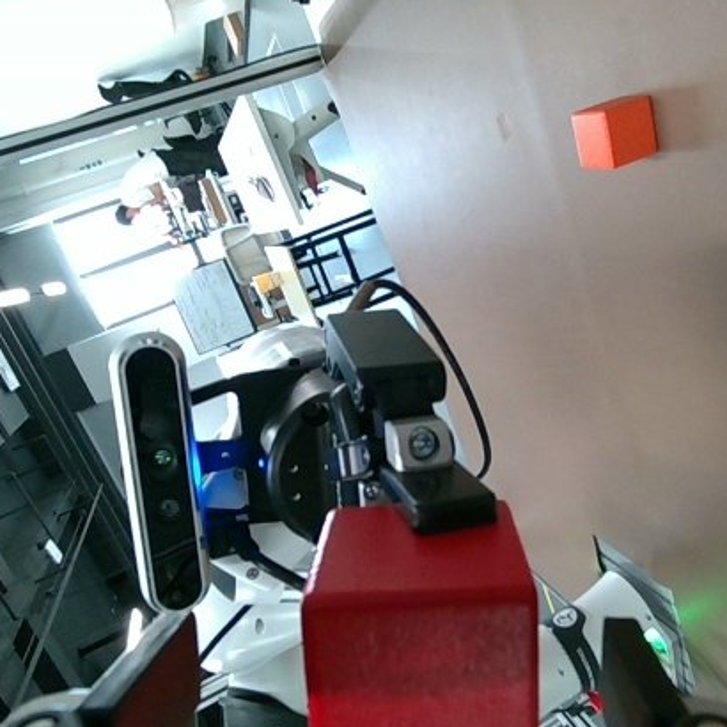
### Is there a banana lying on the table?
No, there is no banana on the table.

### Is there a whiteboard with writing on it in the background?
Yes, a whiteboard with writing on it stands in the background.

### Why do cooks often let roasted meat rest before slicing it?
Resting helps the meat hold on to more of its juices when it is cut.

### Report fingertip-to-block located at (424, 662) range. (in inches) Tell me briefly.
1.4 in away.

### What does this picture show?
It shows a close-up of robot equipment with a camera and a red block in front of it, an orange block on a plain tabletop, and a bright workspace in the background.

